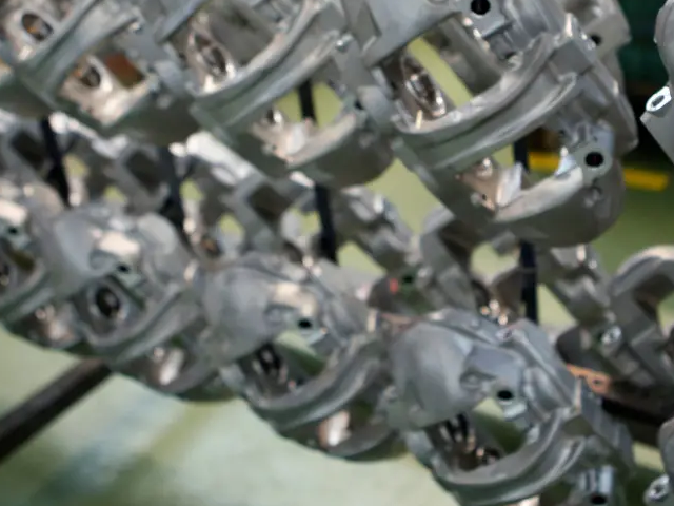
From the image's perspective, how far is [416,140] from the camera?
2.73ft

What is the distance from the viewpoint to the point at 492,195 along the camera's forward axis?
898 mm

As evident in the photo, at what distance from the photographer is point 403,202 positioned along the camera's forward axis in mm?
2259

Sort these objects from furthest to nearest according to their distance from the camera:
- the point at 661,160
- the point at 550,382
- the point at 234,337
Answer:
the point at 661,160 → the point at 234,337 → the point at 550,382

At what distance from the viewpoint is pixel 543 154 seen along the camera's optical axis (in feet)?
7.69

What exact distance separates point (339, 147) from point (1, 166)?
0.89 m

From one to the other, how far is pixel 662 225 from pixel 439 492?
0.87 meters

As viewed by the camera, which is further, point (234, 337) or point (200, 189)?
point (200, 189)

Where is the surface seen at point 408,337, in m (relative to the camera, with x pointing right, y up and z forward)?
(0.07, -0.08, 1.02)

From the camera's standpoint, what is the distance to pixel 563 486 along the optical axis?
106 centimetres

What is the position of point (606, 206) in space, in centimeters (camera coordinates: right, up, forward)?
(23, 4, 85)

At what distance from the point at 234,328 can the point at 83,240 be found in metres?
0.24

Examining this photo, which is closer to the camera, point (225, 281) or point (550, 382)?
point (550, 382)

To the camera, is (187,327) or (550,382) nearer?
(550,382)

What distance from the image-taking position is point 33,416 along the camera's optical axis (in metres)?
1.58

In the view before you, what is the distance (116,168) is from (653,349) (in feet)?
2.77

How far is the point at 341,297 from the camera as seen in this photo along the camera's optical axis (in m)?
1.10

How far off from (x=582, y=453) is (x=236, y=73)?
19.0 inches

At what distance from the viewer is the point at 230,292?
3.64 ft

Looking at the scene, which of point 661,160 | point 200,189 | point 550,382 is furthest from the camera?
point 661,160

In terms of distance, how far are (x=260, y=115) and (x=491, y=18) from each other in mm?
270

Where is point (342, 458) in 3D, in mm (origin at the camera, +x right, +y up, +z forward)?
(8, -231, 1175)

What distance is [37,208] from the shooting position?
4.30 ft
